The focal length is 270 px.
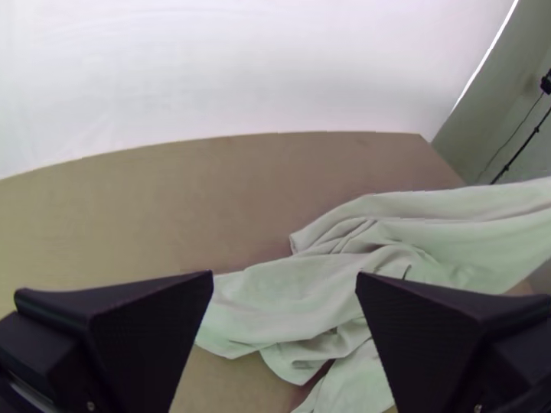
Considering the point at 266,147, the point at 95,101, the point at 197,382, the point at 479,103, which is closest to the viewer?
the point at 197,382

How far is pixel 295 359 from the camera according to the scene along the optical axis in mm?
240

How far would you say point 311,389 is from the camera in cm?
22.4

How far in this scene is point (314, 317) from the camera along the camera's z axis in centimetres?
24.6

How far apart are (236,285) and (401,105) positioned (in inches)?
25.69

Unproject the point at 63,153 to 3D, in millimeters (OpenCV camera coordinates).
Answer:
(-340, -86, 317)

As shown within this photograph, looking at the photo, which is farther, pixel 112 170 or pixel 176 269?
pixel 112 170

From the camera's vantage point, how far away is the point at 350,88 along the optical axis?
51.3 centimetres

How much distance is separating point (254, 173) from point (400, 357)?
1.164 ft

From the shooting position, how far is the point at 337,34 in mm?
392

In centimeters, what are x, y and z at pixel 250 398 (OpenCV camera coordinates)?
(-2.6, 18.6, 20.6)

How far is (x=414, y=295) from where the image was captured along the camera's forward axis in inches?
2.48

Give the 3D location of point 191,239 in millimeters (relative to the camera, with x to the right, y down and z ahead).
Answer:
(-100, 39, 304)

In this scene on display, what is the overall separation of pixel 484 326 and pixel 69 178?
438 mm

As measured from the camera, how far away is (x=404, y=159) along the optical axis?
22.38 inches

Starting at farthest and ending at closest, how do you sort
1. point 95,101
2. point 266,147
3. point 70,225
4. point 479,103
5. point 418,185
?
point 479,103 > point 418,185 > point 266,147 > point 95,101 > point 70,225

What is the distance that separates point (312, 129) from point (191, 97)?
281mm

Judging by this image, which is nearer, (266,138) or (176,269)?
(176,269)

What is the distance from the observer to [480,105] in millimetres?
874

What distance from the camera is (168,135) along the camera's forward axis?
0.408 meters

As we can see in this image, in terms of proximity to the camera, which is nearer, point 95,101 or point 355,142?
point 95,101

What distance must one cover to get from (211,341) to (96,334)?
0.223 meters

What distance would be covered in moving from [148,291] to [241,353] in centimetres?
20.9
